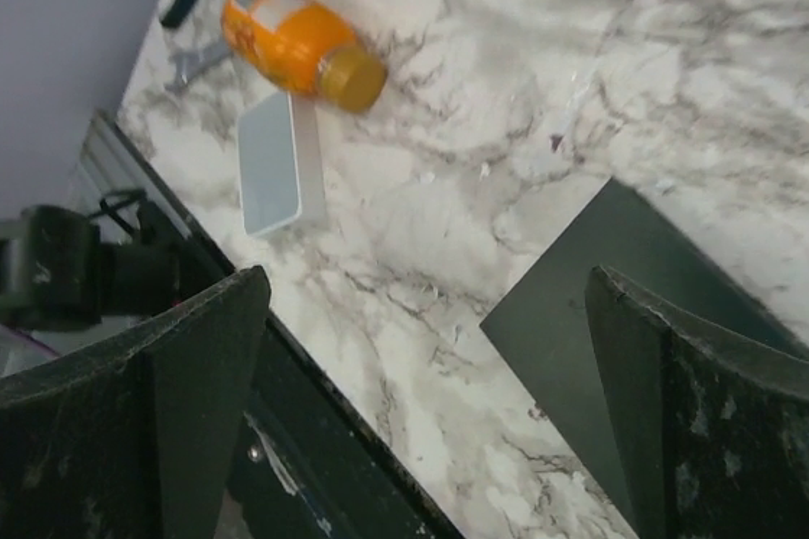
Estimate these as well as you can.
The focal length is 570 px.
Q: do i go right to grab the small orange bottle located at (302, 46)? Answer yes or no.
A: no
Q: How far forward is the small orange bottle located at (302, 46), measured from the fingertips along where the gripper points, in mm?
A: It's 227 mm.
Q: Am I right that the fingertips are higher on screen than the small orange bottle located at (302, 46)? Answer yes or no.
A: No.
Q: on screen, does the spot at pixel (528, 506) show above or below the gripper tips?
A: The spot at pixel (528, 506) appears below the gripper tips in the picture.
